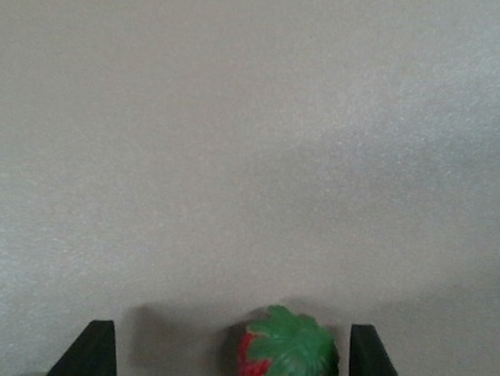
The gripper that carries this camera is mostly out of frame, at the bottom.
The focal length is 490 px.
Question: Work out how the tool tip must move in its own frame to touch the strawberry.
Answer: right: 1.8 centimeters, then up: 1.5 centimeters, then back: 2.7 centimeters

